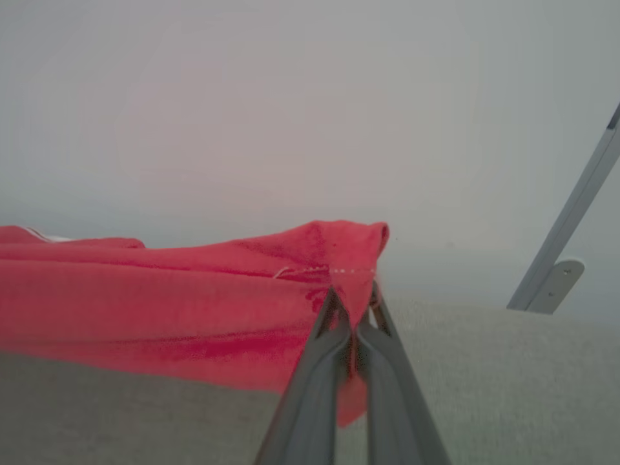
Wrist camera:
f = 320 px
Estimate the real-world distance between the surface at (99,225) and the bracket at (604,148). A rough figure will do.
approx 0.60 m
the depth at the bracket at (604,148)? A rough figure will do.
The camera is 0.30 m from the bracket at (604,148).
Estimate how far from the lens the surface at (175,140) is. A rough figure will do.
Maybe 0.34 m.
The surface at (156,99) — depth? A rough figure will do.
It's roughly 0.31 m from the lens.
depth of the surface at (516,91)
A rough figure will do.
Somewhere near 0.25 m.
